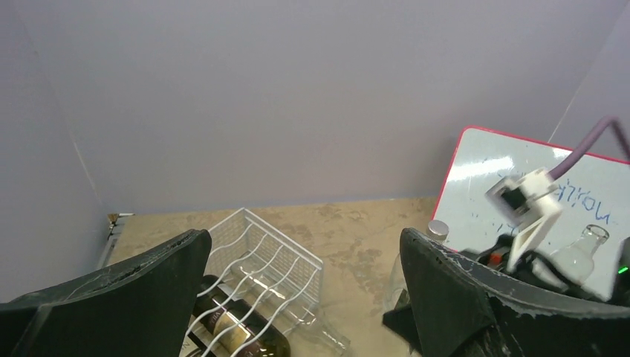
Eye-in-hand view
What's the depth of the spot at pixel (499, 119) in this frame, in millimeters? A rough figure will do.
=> 825 millimeters.
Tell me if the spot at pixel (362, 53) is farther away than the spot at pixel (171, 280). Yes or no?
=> Yes.
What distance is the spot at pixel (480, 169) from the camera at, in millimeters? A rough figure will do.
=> 740 millimeters.
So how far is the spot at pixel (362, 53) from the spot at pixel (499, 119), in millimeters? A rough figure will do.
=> 426 millimeters.
